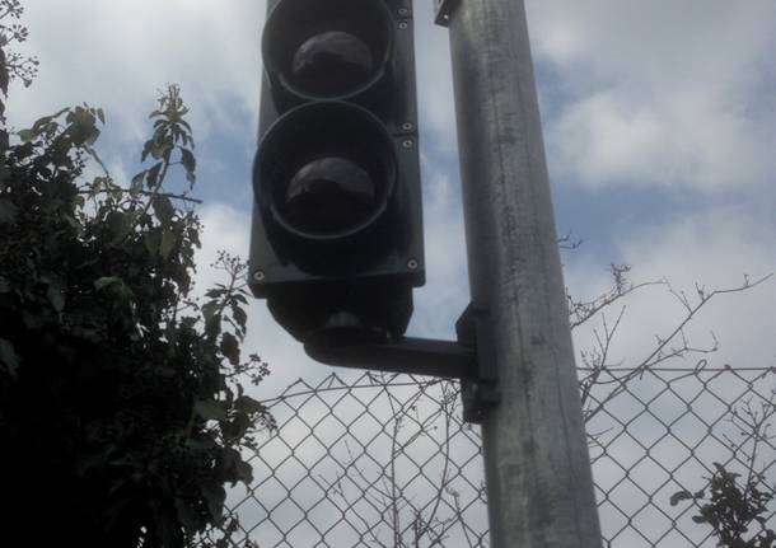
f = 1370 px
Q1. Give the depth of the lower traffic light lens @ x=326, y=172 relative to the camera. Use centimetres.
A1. Depth: 190.4 cm.

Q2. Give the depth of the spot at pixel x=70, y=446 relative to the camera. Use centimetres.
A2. Depth: 229.0 cm.

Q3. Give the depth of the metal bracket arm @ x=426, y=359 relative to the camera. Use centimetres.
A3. Depth: 186.7 cm.

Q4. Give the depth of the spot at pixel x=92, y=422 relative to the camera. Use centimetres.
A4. Depth: 232.5 cm.

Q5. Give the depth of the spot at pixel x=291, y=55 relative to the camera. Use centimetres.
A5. Depth: 208.9 cm.

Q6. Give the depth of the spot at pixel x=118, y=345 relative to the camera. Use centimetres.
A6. Depth: 247.9 cm.

